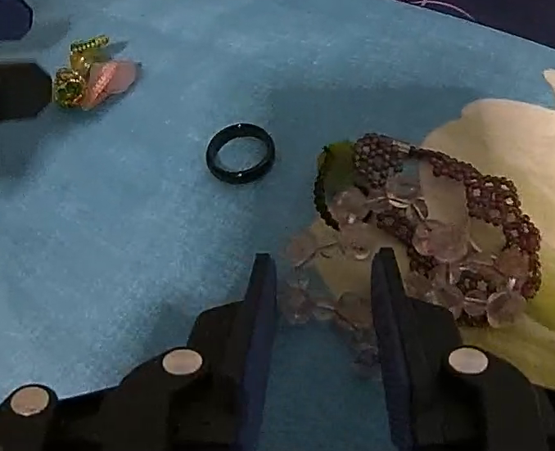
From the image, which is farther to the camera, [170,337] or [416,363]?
[170,337]

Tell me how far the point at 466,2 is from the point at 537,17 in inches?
1.16

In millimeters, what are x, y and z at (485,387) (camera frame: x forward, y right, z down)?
(73, 32, 27)

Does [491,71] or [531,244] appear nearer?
[531,244]

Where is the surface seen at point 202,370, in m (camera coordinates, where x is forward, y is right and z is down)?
(0.080, -0.012, 0.024)

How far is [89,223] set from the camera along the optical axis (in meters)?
0.155

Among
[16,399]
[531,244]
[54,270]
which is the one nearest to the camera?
[16,399]

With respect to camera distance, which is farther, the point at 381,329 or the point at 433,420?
the point at 381,329

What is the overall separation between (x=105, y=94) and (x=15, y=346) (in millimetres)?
101

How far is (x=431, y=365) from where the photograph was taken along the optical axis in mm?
83

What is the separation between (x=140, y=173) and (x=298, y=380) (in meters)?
0.085

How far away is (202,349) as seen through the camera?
0.286 feet

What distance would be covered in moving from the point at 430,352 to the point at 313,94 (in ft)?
0.358

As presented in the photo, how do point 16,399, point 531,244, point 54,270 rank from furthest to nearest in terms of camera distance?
point 54,270, point 531,244, point 16,399

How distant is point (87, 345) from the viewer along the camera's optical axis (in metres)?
0.134

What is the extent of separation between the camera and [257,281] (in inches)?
4.19

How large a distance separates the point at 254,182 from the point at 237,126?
0.024 m

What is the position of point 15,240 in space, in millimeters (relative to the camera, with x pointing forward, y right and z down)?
(156, -90, 8)

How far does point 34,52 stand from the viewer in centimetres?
21.0

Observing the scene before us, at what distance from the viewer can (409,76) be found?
0.167 m

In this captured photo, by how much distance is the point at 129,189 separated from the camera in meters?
0.160

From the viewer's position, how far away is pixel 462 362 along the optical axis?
7.9 cm

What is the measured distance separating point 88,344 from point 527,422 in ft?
0.372
